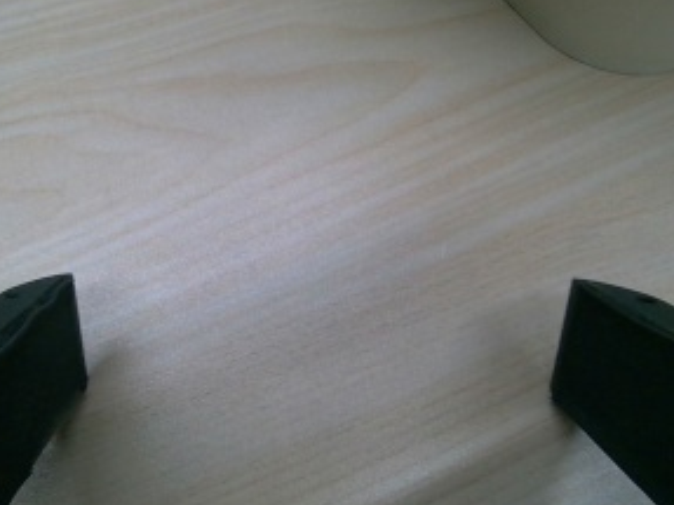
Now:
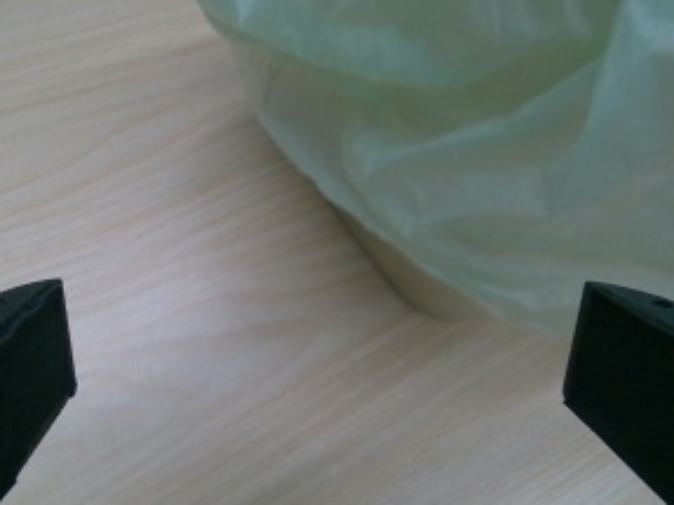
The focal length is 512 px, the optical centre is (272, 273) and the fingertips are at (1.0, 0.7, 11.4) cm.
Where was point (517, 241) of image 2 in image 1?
out of view
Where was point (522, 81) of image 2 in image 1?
out of view
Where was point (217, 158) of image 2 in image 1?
out of view
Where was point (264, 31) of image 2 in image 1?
out of view
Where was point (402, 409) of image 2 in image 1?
[551, 181]
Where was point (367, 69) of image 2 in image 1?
out of view
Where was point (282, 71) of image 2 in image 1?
out of view
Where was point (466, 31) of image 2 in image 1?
out of view
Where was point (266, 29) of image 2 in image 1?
out of view
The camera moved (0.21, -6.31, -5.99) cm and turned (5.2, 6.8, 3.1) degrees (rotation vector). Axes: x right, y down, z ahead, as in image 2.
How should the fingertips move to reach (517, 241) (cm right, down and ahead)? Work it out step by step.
In image 1: out of view, so can't triangulate
Depth ≈ 13.4 cm
Right of the camera = (x - centre x) * depth / focal length = (517 - 272) * 13.4 / 512 = 6.4 cm
Down from the camera = (y - centre y) * depth / focal length = (241 - 273) * 13.4 / 512 = -0.8 cm
From the fingertips = (right, down, depth) - fingertips = (6.4, -0.8, 13.4) - (1.0, 0.7, 11.4) = (5.4, -1.5, 2.0) cm
Between the fingers? no
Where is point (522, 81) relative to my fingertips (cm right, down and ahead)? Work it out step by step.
In image 1: out of view, so can't triangulate
Depth ≈ 11.9 cm
Right of the camera = (x - centre x) * depth / focal length = (522 - 272) * 11.9 / 512 = 5.8 cm
Down from the camera = (y - centre y) * depth / focal length = (81 - 273) * 11.9 / 512 = -4.5 cm
From the fingertips = (right, down, depth) - fingertips = (5.8, -4.5, 11.9) - (1.0, 0.7, 11.4) = (4.8, -5.2, 0.5) cm
Between the fingers? no
